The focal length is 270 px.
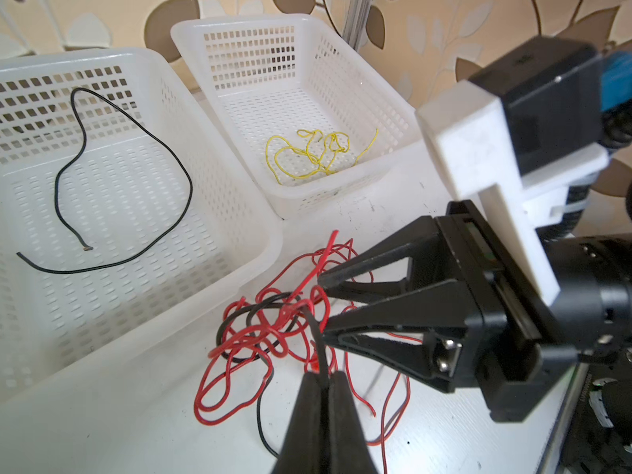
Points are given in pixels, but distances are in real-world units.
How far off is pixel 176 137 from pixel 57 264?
0.193 meters

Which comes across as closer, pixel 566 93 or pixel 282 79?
pixel 566 93

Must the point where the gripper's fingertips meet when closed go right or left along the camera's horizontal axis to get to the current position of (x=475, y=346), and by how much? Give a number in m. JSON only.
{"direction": "right", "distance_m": 0.069}

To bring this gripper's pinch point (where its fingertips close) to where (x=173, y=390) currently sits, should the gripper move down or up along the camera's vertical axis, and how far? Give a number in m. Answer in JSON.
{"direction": "down", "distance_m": 0.090}

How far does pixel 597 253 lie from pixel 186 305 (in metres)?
0.254

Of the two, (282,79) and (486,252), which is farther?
(282,79)

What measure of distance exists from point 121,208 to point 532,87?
41.3 centimetres

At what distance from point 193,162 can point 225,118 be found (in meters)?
0.077

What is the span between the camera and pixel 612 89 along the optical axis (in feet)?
0.261

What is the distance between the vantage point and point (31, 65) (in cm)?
30.6

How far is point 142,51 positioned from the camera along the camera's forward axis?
13.77 inches

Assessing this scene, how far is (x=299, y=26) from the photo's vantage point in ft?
1.585

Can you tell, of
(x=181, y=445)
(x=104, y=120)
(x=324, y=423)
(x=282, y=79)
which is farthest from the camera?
(x=282, y=79)

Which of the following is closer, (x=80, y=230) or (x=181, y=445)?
(x=181, y=445)

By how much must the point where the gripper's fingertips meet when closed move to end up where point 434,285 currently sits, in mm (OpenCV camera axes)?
(54, -29, 30)

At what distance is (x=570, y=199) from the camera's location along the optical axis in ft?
0.351

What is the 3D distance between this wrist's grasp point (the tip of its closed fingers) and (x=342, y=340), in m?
0.052

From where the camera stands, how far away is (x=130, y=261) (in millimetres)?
314

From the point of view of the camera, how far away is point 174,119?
0.354 m

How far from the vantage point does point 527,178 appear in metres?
0.088

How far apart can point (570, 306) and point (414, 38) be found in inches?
25.90

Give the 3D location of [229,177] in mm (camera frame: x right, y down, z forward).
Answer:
(-90, -59, 280)

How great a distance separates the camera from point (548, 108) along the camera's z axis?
0.247 feet

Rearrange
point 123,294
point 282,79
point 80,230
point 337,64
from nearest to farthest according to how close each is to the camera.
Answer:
point 123,294 < point 80,230 < point 337,64 < point 282,79

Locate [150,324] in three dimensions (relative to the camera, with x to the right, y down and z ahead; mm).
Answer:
(-118, 59, 195)

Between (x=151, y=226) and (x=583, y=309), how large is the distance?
0.401 m

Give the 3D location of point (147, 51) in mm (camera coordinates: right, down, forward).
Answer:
(-217, -225, 351)
